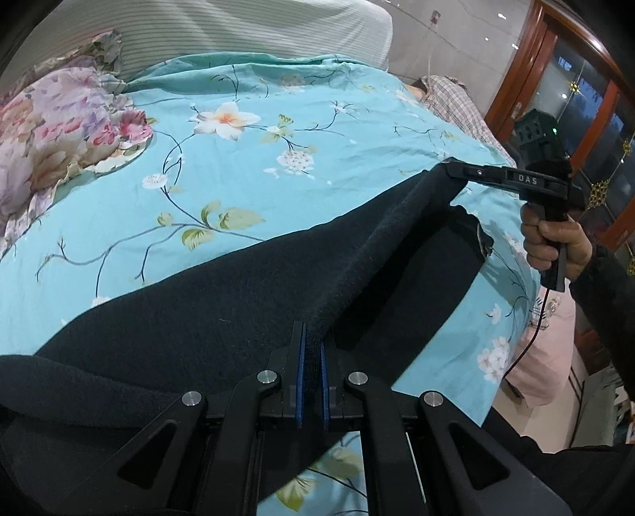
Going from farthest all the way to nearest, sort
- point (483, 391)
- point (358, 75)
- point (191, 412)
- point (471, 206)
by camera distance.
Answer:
point (358, 75) > point (471, 206) > point (483, 391) > point (191, 412)

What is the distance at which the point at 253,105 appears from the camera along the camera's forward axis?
14.22 inches

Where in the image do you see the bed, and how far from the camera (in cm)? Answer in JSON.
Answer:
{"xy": [278, 198], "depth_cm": 25.9}

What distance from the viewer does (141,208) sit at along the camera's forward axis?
0.698ft

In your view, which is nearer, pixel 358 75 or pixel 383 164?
pixel 383 164

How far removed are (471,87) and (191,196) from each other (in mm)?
2002

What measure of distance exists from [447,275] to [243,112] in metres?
0.39

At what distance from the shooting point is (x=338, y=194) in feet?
0.91

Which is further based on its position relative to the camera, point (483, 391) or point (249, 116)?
point (249, 116)

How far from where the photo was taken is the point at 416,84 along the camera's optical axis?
1129 millimetres

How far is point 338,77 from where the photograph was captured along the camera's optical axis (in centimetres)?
49.4

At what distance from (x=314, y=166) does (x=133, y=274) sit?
0.25 metres

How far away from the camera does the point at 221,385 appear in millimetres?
122

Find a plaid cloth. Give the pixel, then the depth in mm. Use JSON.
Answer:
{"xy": [452, 103], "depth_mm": 1065}

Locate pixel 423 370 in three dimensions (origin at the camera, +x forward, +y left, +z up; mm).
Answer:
(184, -97, -90)

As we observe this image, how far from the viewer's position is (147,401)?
4.23 inches

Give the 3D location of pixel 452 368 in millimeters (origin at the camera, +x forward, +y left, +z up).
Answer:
(186, -131, -95)

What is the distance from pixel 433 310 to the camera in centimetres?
21.0

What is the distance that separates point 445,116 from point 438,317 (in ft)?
4.71
